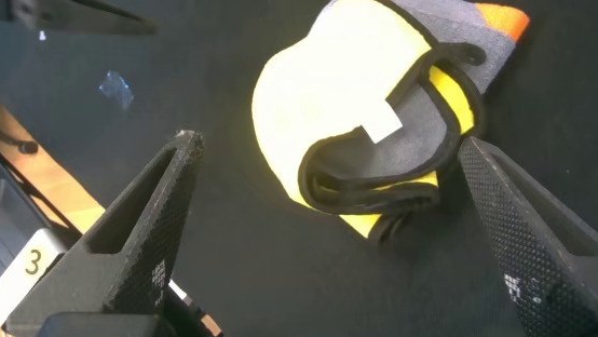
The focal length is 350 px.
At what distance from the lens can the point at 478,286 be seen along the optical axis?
12.53 inches

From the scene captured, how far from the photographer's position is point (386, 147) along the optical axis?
0.257m

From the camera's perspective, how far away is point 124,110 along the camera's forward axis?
0.480 meters

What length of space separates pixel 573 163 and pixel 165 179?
334 millimetres

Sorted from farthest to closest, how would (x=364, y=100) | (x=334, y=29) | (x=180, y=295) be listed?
(x=180, y=295) > (x=334, y=29) > (x=364, y=100)

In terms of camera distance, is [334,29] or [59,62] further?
[59,62]

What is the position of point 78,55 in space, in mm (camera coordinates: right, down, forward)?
(-326, -167, 518)

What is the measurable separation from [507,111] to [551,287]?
0.916 ft

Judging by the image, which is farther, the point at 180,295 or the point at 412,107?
the point at 180,295

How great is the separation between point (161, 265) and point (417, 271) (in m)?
0.298

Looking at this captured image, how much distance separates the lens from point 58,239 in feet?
1.662

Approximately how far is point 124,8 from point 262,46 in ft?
0.781

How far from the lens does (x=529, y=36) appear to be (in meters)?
0.305

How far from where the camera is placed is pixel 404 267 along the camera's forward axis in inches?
13.47

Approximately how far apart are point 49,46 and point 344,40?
506mm

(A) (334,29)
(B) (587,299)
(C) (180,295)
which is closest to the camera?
(B) (587,299)

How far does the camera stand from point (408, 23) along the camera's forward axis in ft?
0.911

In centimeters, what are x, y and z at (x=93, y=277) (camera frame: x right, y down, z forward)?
(-4.2, 2.2, 7.3)

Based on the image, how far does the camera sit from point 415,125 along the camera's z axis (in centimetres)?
26.0

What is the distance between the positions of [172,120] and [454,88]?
0.336 m

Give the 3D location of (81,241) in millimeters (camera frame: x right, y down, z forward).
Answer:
(-50, 17, 81)

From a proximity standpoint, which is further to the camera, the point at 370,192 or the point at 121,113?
the point at 121,113

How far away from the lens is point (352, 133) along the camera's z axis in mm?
252
